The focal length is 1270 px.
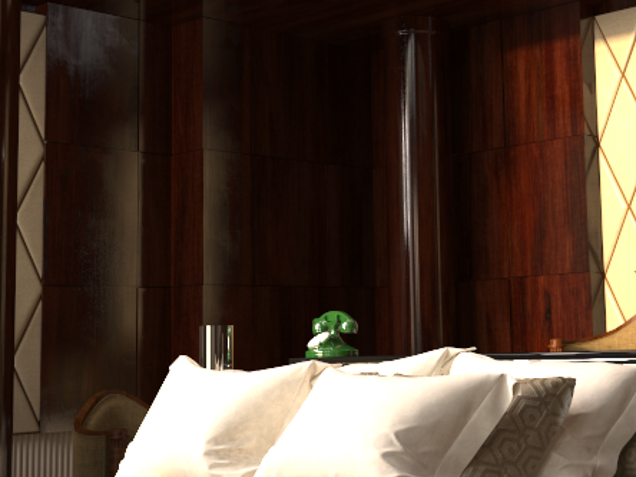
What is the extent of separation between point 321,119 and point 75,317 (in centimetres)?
155

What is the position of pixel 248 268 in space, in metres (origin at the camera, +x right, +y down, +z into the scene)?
(-0.31, 0.14, 5.92)

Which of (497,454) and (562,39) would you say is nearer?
(497,454)

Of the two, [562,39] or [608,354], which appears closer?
[608,354]

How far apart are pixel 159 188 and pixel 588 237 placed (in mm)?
1961

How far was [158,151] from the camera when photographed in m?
5.93

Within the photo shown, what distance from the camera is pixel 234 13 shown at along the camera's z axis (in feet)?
19.0

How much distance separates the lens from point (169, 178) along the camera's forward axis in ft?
19.6

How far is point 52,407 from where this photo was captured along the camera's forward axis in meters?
5.50

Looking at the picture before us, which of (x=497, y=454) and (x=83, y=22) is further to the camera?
(x=83, y=22)

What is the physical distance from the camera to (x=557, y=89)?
5625 mm

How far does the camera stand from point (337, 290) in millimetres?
6283

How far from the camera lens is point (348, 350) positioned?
3.62m

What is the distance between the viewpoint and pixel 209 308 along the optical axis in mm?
5769

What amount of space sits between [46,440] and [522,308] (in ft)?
6.94

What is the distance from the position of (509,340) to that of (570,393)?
11.0ft

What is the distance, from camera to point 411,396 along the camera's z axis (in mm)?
2349

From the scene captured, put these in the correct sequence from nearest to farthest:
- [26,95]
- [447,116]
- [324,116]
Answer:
[26,95] → [447,116] → [324,116]

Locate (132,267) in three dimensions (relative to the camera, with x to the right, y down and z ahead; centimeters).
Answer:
(-81, 12, 580)

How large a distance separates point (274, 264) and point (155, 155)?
2.43 feet

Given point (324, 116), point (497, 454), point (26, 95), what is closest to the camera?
point (497, 454)

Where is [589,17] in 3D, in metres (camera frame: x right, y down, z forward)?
(1.22, -0.99, 5.60)

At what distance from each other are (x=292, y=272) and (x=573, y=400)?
144 inches
